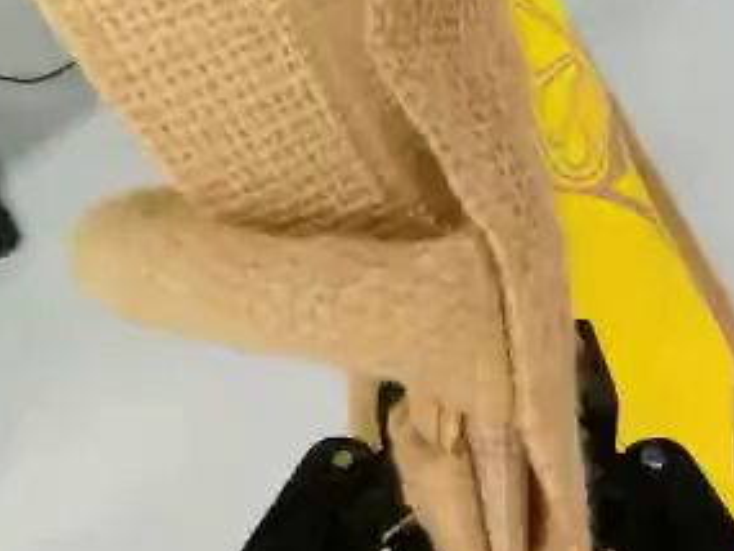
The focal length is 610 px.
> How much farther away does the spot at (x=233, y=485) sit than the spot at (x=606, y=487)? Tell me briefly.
Looks like 90.9 cm.
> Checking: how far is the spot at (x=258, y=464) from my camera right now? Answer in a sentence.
That's 100.6 cm.
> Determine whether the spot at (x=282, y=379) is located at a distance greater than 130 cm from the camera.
no
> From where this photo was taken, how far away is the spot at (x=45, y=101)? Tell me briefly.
104.1 cm, roughly.
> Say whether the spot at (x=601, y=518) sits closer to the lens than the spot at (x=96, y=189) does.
yes
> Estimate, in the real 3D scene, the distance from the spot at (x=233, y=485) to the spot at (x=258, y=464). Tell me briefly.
Just about 6.0 cm.
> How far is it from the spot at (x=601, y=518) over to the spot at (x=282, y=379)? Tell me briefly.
Roughly 85.6 cm in a straight line.
